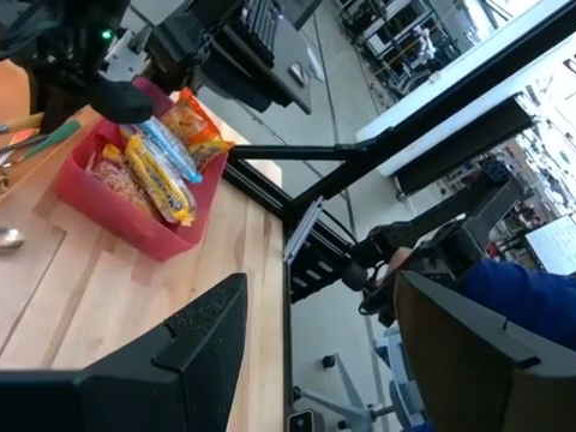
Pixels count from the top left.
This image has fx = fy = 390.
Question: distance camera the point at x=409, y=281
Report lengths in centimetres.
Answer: 9.8

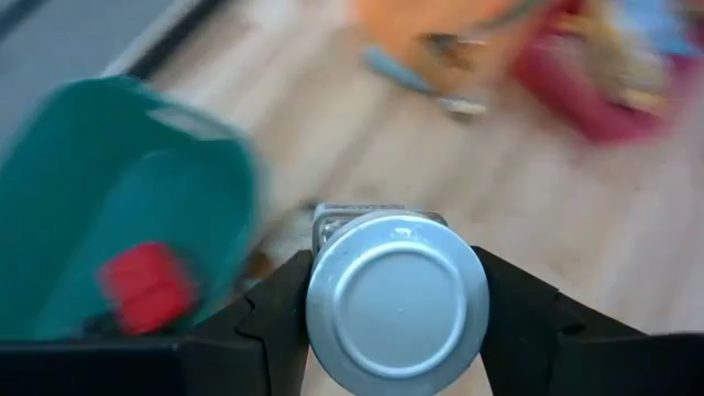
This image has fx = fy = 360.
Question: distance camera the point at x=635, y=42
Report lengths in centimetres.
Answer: 39.3

